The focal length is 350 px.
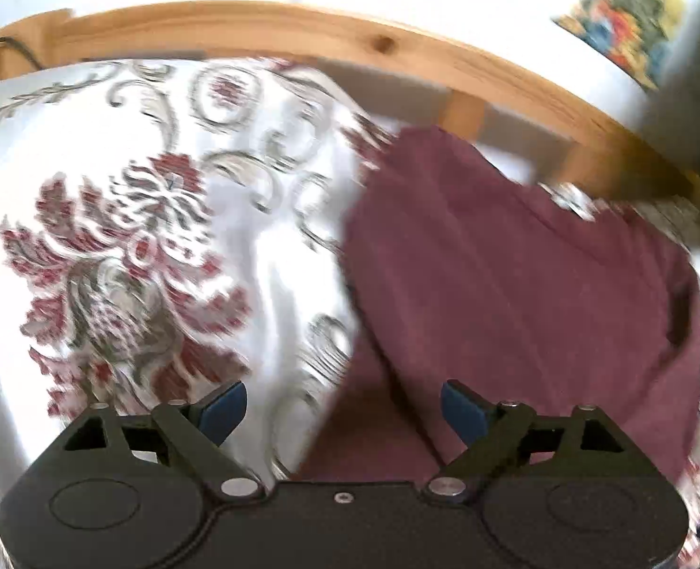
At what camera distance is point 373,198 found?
0.270 m

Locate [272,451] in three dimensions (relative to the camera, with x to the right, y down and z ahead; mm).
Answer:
(-43, 91, 177)

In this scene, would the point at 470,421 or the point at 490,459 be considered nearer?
the point at 490,459

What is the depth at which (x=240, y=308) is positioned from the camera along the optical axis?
216 millimetres

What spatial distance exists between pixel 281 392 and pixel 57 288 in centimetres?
14.2

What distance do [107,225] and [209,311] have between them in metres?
0.084

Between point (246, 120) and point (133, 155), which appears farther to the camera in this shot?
point (246, 120)

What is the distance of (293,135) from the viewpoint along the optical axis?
0.285 meters

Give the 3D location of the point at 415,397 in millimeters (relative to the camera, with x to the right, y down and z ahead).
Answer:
(38, 66, 198)

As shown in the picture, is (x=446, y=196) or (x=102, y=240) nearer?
(x=102, y=240)

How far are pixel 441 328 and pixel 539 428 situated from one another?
0.152m

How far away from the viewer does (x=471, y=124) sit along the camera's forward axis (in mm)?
354

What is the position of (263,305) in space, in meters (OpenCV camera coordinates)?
(-0.056, 0.013, 0.225)

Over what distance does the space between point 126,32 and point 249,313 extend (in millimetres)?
333

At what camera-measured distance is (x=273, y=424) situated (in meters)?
0.187

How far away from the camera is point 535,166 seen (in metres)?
0.403

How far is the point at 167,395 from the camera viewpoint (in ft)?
0.555

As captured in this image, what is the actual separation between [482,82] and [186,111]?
0.293 meters

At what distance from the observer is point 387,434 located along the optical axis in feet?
0.602

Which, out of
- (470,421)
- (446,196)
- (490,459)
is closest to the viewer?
(490,459)

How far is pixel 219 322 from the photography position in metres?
0.205

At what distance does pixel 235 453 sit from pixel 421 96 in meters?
0.370

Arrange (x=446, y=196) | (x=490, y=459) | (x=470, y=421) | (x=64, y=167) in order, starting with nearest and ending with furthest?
(x=490, y=459), (x=470, y=421), (x=64, y=167), (x=446, y=196)
